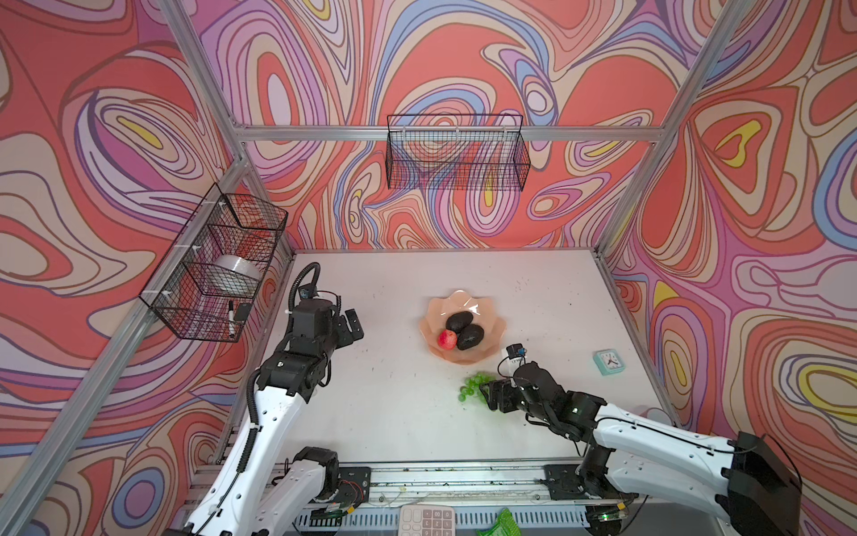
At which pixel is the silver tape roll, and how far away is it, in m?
(240, 264), 0.749 m
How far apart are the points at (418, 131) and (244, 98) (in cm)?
45.9
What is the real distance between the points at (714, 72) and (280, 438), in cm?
120.3
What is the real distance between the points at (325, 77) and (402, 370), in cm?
80.1
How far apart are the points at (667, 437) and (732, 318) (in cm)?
41.6
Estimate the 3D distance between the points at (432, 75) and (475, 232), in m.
0.54
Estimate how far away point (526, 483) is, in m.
0.77
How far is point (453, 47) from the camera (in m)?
0.80
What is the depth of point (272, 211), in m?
0.87
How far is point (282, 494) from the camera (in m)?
0.54
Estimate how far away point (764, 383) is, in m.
0.66
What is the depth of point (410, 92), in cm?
87.0
